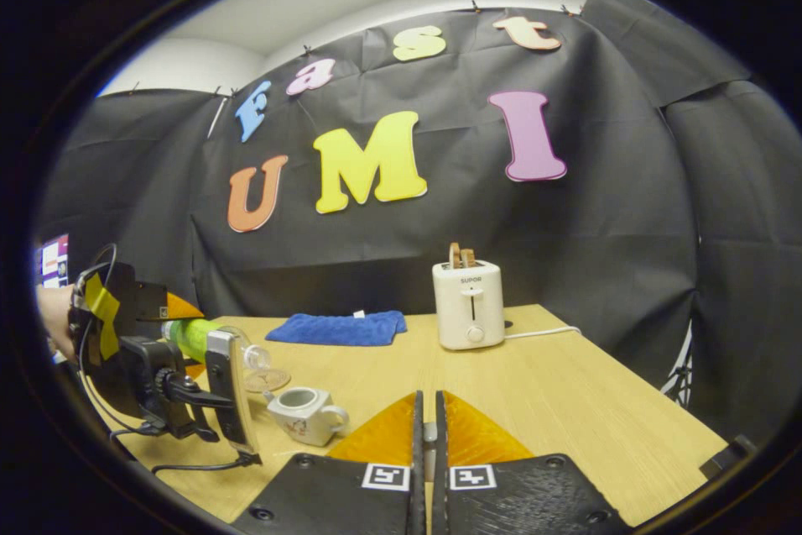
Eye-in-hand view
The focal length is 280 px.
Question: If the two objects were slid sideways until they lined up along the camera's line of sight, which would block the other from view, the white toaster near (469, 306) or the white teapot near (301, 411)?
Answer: the white teapot

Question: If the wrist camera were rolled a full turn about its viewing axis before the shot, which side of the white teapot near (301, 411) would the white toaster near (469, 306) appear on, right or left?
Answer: right

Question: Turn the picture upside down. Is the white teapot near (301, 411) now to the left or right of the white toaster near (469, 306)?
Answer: right

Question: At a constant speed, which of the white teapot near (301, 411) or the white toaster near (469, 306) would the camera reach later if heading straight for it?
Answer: the white toaster

